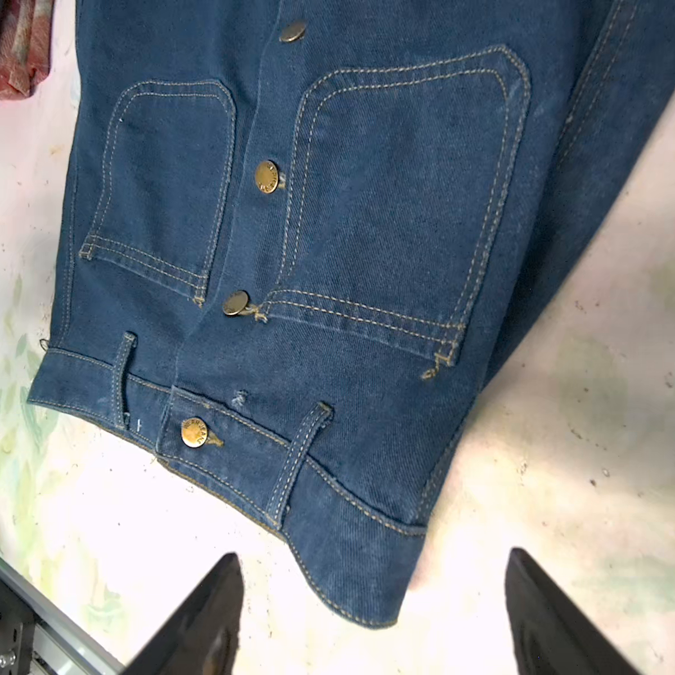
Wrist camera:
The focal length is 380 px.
need to line up on the denim seen at 450,127, how much each way
Answer: Right by 37 millimetres; up by 95 millimetres
Estimate how much forward motion is left before the fingertips come level with the denim seen at 450,127.
Answer: ~120 millimetres
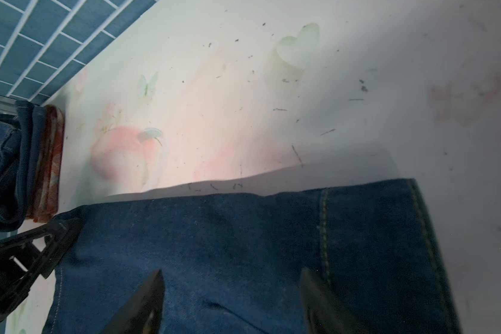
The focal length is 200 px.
Estimate how much forward motion is left before the fingertips come level with the denim seen at 231,247.
Answer: ~38 millimetres
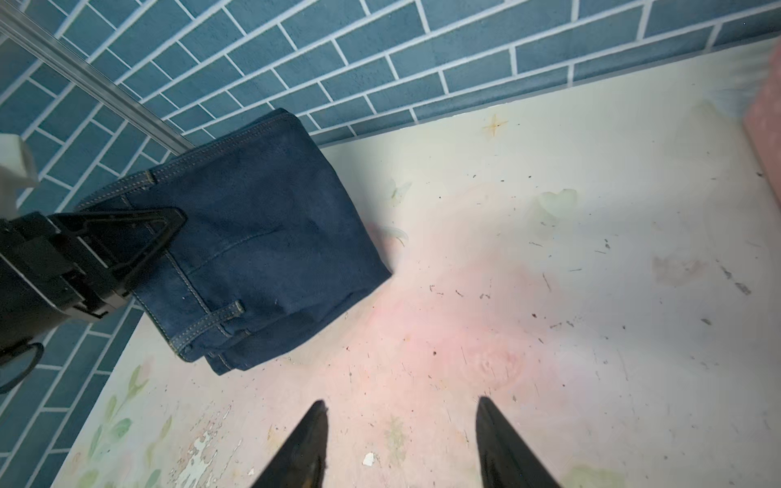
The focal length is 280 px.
Estimate how much forward motion is left before the fingertips come level with the denim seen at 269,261.
Answer: ~179 millimetres
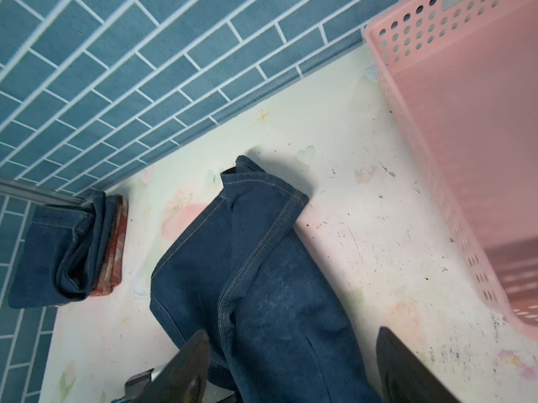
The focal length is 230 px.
Estimate how much forward motion is left before the fingertips come level with the pink perforated basket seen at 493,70.
Answer: ~263 millimetres
